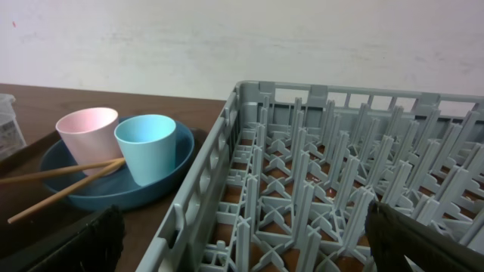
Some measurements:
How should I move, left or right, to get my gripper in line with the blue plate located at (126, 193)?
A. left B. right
A.
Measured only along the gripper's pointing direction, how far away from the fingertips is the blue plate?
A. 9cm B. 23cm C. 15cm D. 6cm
C.
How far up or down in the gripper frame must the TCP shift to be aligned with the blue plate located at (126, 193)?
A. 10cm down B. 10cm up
A.
